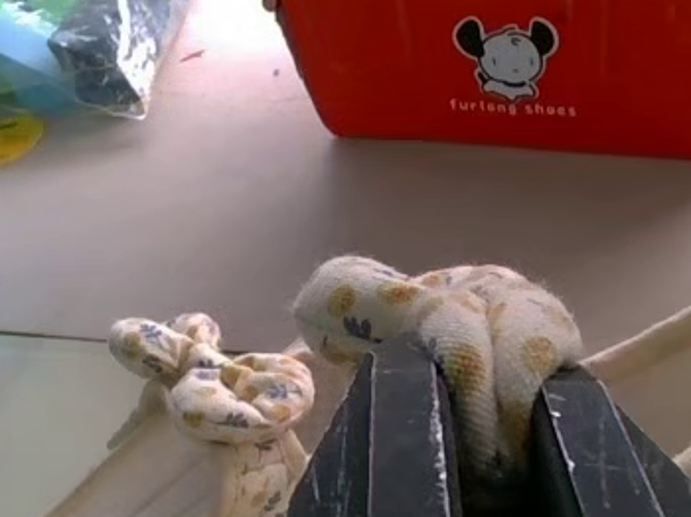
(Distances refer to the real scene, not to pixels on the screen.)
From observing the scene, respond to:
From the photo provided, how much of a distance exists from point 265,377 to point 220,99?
26.3cm

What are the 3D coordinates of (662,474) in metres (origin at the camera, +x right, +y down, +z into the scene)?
(0.028, 0.019, 0.066)

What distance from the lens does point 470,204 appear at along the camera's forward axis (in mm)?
322

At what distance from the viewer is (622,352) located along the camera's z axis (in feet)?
0.51

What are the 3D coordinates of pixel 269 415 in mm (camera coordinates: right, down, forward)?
(-19, 40, 195)

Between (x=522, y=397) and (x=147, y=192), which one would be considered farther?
(x=147, y=192)

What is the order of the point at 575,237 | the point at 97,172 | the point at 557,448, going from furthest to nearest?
the point at 97,172
the point at 575,237
the point at 557,448

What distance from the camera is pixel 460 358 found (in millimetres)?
80

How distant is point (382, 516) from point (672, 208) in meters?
0.27

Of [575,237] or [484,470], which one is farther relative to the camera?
[575,237]

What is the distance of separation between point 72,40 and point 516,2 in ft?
0.85

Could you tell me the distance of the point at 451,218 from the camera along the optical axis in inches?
12.61

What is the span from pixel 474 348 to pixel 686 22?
236 millimetres

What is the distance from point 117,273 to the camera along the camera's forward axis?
14.03 inches

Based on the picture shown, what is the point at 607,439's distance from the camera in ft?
0.23

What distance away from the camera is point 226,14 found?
19.43 inches

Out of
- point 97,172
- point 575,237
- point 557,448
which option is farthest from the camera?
point 97,172

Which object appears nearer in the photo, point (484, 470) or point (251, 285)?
point (484, 470)

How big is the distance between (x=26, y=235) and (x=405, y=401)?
360mm

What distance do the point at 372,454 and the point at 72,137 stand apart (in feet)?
1.37

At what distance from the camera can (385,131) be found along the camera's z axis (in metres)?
0.37

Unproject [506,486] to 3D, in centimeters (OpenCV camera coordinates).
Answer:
(1.6, 2.3, 7.5)

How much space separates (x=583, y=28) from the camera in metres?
0.29
